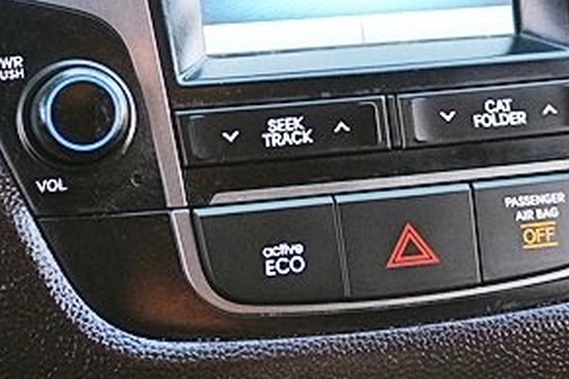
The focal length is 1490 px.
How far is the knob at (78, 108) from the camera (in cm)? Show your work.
Endpoints: (21, 117), (134, 117)
Actual span ≈ 3.0 cm
Span in pixels = 134 - 21 = 113 px
Distance from the camera = focal length × actual span / span in pixels = 1490 × 3.0 / 113 = 39.6 cm
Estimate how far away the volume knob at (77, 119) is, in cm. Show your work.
Endpoints: (21, 114), (134, 113)
Actual span ≈ 3.0 cm
Span in pixels = √((134 - 21)² + (114 - 113)²) = 113 px
Distance from the camera = focal length × actual span / span in pixels = 1490 × 3.0 / 113 = 39.6 cm
